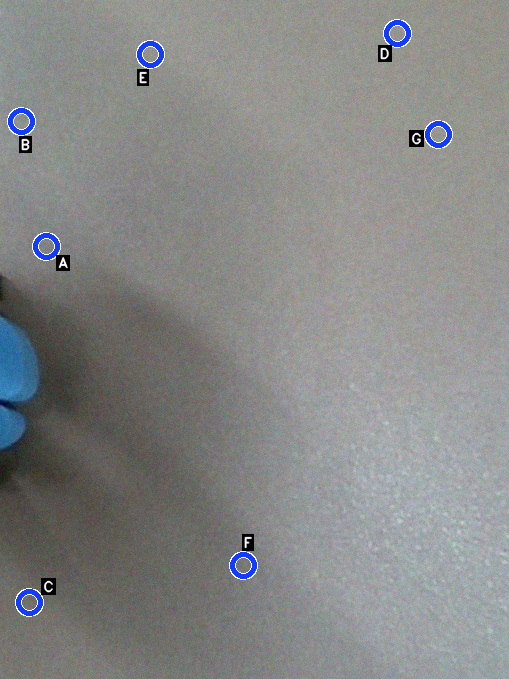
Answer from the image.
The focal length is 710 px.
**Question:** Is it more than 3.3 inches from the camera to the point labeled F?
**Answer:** Yes

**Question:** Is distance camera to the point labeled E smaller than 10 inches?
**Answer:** Yes

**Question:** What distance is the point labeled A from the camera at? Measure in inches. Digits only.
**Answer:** 6.2

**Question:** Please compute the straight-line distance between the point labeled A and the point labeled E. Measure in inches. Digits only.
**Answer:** 1.9

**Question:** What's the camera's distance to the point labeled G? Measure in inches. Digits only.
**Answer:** 6.2

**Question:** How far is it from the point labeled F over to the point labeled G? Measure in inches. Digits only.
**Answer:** 3.9

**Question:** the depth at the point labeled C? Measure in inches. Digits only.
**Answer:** 5.6

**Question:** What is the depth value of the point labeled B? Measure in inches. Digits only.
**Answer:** 6.4

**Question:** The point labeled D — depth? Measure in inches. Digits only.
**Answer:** 6.4

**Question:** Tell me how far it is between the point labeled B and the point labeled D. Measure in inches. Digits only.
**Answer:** 3.3

